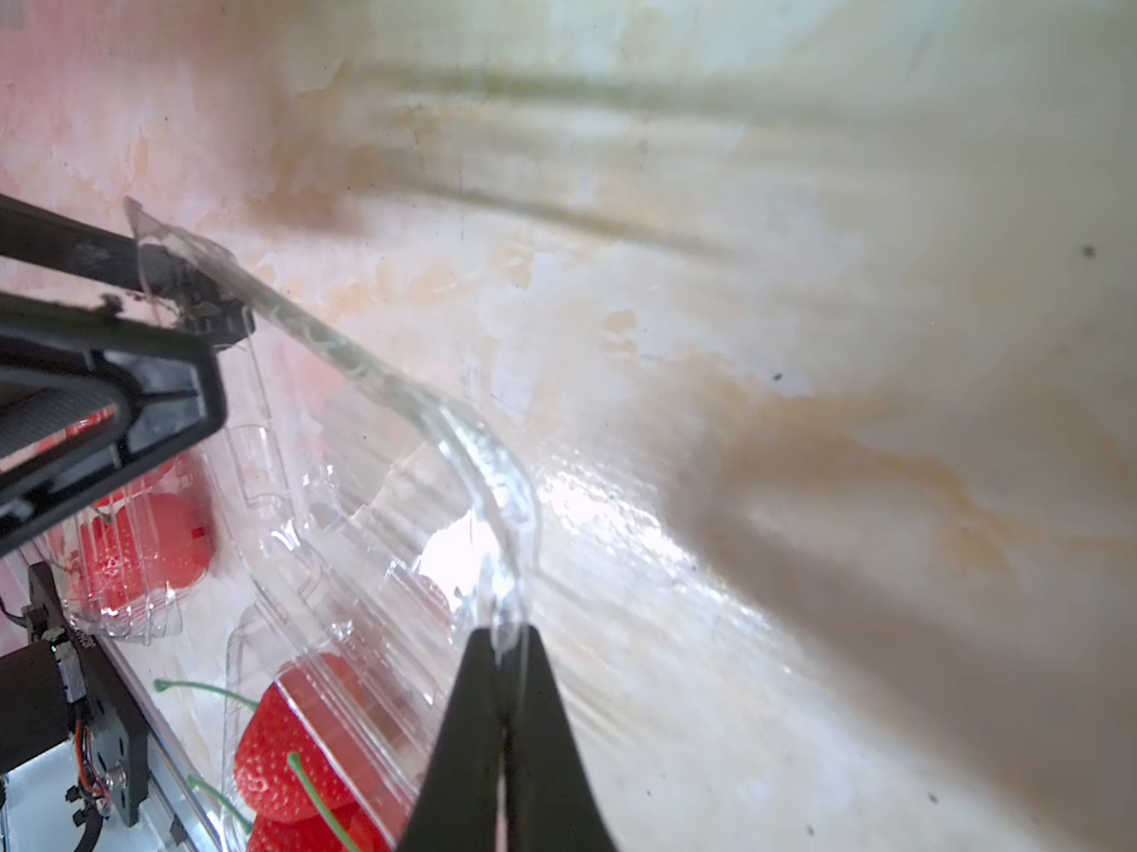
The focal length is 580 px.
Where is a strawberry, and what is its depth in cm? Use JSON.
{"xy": [267, 785], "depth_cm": 16.1}
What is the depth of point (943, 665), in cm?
8.8
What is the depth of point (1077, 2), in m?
0.072
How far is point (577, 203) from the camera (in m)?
0.118
